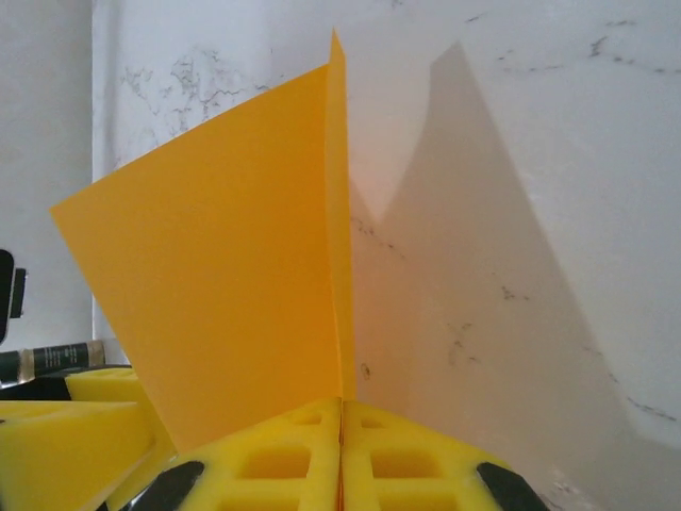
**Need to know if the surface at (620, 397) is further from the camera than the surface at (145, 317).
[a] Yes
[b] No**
[b] No

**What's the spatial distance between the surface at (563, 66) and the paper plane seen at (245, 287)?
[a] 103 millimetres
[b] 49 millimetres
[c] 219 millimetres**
[a] 103 millimetres

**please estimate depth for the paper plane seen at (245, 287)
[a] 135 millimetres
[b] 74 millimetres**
[a] 135 millimetres

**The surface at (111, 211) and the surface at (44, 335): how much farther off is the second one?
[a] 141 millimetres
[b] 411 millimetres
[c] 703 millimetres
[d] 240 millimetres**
[b] 411 millimetres

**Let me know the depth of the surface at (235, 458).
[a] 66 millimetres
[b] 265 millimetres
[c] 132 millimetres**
[a] 66 millimetres

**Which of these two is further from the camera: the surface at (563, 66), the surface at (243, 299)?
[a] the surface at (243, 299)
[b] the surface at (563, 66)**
[a] the surface at (243, 299)

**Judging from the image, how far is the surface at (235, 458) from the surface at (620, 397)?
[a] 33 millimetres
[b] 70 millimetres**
[b] 70 millimetres

